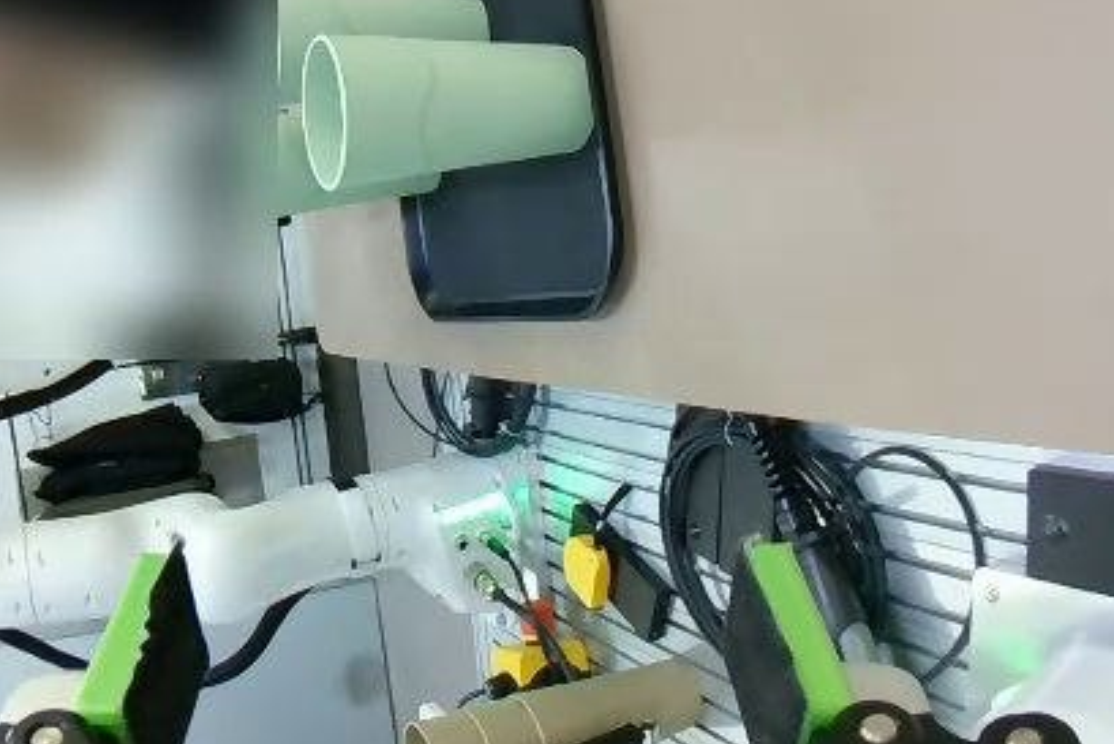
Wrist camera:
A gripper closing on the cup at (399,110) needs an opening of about 2.8 in.
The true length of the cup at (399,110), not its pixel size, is 6.7 in.
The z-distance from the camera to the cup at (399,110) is 20.2 in.
